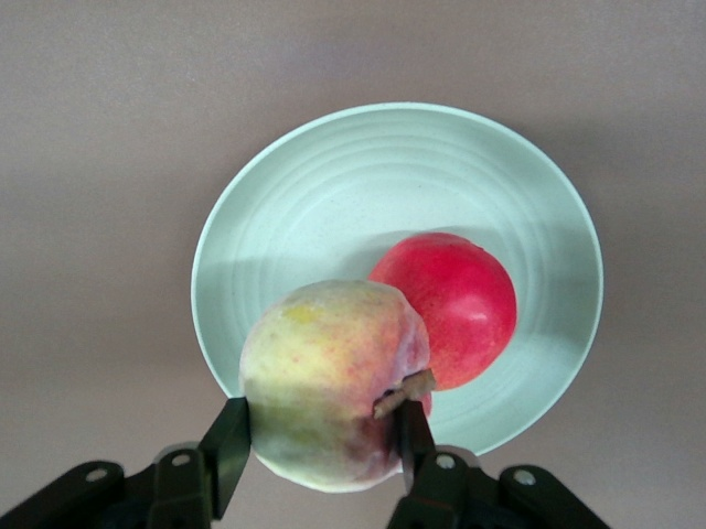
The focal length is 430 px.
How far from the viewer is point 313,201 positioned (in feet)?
0.77

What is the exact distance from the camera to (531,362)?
10.14 inches

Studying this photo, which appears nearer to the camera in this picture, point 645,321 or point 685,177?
point 685,177

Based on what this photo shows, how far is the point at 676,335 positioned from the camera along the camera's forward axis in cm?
26.3

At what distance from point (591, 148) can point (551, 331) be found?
104mm

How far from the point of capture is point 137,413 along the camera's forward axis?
298mm

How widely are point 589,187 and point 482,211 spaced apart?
0.06m

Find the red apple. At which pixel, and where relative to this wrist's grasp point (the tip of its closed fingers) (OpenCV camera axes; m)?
(458, 304), offset (0.055, -0.043, 0.022)

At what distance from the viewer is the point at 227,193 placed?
207 millimetres

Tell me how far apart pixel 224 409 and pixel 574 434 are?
25.3 centimetres

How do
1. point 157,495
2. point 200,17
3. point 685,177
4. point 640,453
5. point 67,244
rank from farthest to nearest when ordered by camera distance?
point 640,453 > point 67,244 > point 685,177 > point 200,17 > point 157,495

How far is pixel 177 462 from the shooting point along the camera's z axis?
0.11 meters

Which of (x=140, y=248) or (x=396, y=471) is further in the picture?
(x=140, y=248)

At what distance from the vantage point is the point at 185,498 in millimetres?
95

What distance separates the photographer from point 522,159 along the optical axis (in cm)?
20.9

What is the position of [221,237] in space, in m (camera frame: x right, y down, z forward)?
(-0.071, -0.015, 0.225)

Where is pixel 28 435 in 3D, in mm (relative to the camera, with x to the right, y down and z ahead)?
(-239, 124, 308)

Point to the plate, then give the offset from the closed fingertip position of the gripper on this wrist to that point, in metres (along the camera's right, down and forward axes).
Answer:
(364, 181), offset (0.016, -0.106, 0.068)

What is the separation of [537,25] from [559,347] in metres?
0.17
